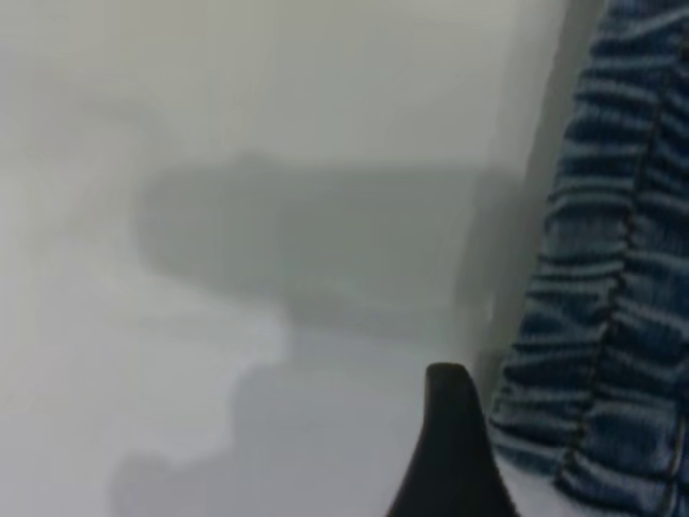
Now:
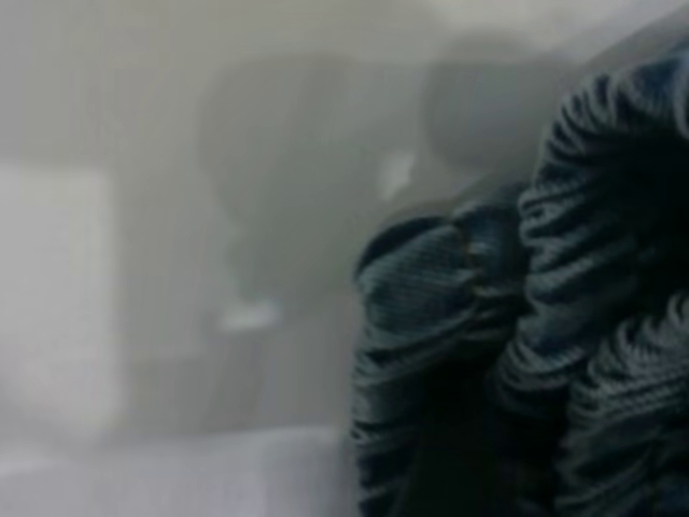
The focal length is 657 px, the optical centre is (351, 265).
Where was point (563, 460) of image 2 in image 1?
on the gripper
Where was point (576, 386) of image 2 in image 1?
moved
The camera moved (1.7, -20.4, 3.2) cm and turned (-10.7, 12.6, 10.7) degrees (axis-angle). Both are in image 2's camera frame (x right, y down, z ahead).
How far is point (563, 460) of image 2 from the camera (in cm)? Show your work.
In image 1: it moves with the camera, so can't triangulate
Depth ~ 9.3 cm
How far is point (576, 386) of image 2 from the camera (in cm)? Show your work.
In image 1: it moved, so can't triangulate
Depth ~ 9.8 cm
